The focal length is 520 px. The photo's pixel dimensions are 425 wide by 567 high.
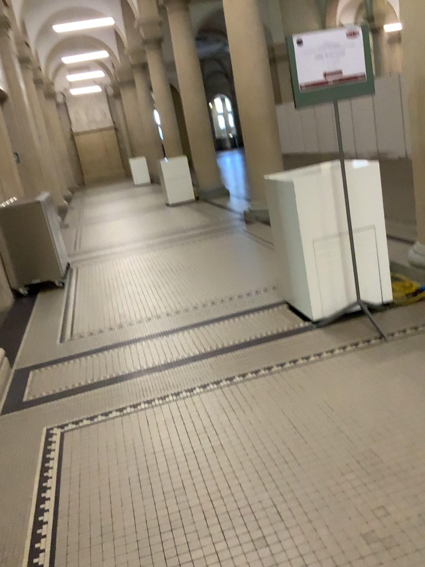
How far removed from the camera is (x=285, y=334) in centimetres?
347

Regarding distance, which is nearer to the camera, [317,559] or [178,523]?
[317,559]

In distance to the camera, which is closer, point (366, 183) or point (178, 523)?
point (178, 523)

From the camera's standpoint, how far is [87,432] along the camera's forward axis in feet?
8.96

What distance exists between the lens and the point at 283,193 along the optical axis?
344cm

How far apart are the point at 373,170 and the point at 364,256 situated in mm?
577

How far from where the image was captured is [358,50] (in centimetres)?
304

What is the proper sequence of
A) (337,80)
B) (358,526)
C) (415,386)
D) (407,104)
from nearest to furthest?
(358,526)
(415,386)
(337,80)
(407,104)

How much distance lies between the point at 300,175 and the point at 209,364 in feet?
4.37

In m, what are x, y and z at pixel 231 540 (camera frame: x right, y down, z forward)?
(0.07, 0.90, 1.85)

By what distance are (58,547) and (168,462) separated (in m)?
0.57

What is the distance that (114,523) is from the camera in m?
2.05

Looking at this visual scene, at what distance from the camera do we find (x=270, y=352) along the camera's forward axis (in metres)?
3.27

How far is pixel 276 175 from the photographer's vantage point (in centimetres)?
341

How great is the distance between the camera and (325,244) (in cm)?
348

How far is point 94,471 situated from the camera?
7.84 ft

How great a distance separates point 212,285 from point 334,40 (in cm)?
238

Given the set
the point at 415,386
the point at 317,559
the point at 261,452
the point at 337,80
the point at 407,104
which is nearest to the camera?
the point at 317,559

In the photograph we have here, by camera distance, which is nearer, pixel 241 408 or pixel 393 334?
pixel 241 408

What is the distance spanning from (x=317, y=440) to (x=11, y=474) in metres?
1.44

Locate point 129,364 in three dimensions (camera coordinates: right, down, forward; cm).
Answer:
(-56, 54, 350)

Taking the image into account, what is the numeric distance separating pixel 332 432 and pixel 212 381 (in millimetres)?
881

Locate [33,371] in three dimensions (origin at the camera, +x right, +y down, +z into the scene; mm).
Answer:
(-1232, 607, 3623)
